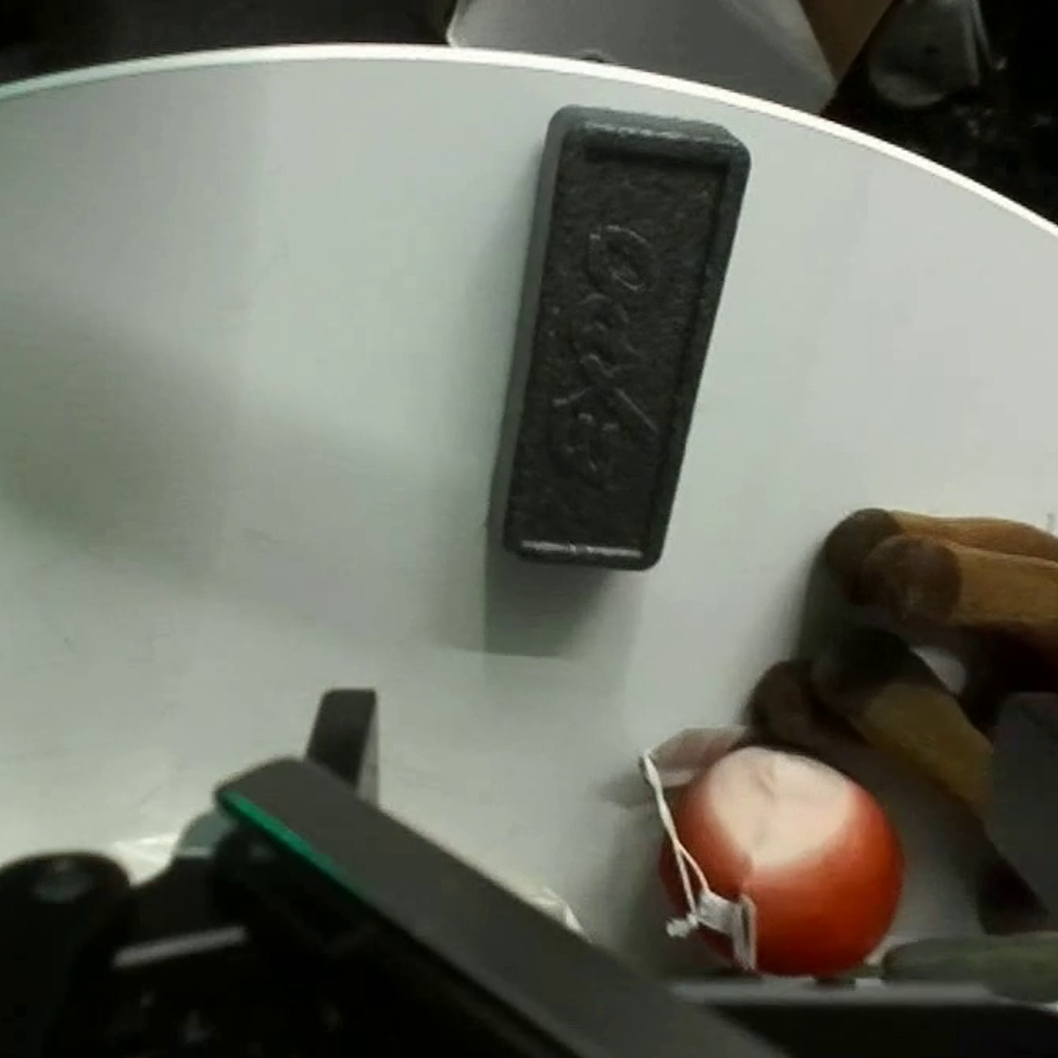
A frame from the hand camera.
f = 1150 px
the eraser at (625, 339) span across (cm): 5
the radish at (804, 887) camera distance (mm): 374
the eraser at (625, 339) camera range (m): 0.33
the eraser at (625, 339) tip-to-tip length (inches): 5
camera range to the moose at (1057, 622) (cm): 35
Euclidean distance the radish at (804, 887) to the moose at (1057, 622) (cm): 11
